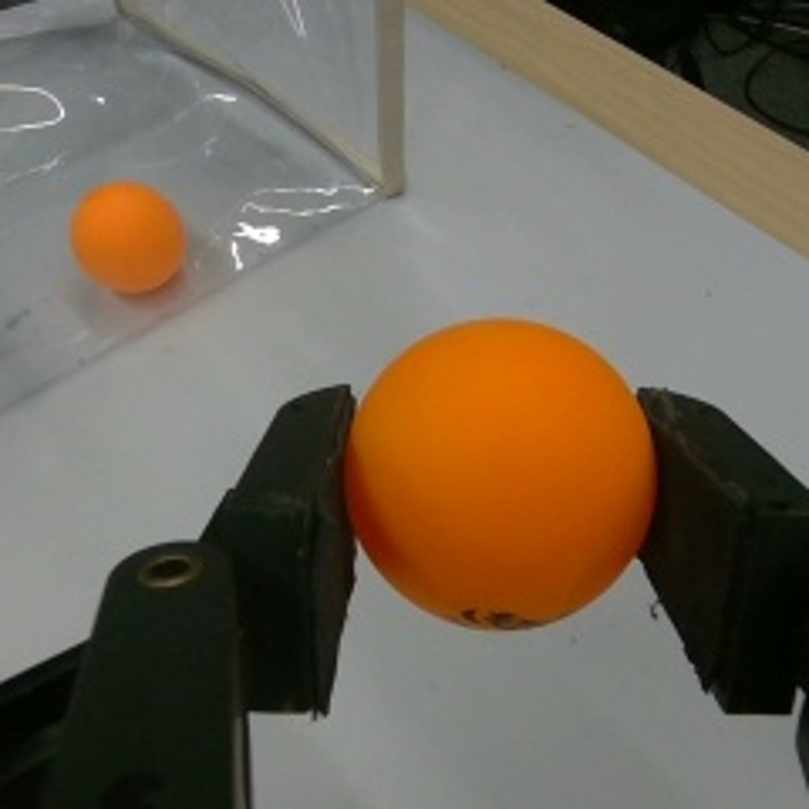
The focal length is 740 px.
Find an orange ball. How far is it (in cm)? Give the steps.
Position in the image: (129, 234)
Edges: (72, 237), (183, 237)
Apparent span = 183 - 72 = 111 px
Physical span: about 3.8 cm
Distance = focal length * physical span / apparent span = 740 * 3.8 / 111 = 25.3 cm
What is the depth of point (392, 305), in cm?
28.6
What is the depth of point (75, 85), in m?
0.350
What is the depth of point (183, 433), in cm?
25.0
